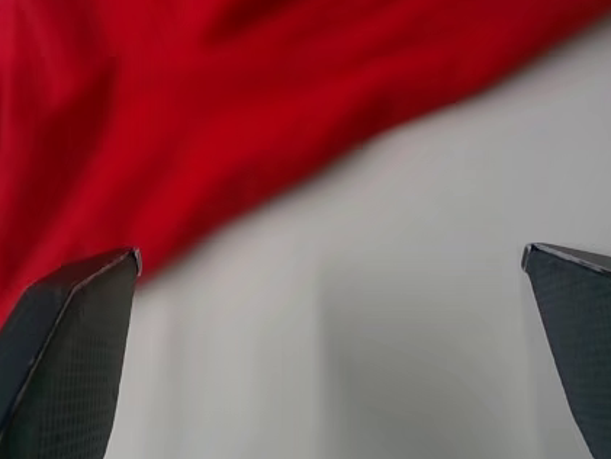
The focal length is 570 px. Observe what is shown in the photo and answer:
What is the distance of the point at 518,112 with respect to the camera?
107mm

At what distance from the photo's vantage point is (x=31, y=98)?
0.170 m

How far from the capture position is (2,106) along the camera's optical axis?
17.5 centimetres

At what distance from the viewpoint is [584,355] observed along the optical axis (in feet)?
0.282

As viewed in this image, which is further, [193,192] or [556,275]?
[193,192]

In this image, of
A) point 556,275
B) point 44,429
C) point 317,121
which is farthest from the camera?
point 317,121

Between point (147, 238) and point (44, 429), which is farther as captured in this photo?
point (147, 238)

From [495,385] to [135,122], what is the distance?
0.121m

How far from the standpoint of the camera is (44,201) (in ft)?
0.556

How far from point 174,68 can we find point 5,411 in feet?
0.404

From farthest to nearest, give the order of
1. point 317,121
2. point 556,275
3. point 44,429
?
point 317,121
point 556,275
point 44,429

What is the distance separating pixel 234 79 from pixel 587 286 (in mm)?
99

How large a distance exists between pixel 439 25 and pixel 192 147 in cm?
7.2

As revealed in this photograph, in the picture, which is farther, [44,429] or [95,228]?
[95,228]

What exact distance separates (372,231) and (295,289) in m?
0.024

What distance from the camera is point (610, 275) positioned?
0.256ft

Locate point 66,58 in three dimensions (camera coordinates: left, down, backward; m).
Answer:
(0.073, -0.052, -0.168)

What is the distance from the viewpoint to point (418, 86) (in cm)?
11.8

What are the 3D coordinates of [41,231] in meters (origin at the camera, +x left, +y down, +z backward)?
(0.082, 0.001, -0.171)

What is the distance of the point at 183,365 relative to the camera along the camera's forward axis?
0.154m

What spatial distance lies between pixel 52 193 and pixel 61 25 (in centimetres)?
5.5

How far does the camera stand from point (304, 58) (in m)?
0.136

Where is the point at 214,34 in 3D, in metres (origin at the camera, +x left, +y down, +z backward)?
(0.024, -0.052, -0.150)
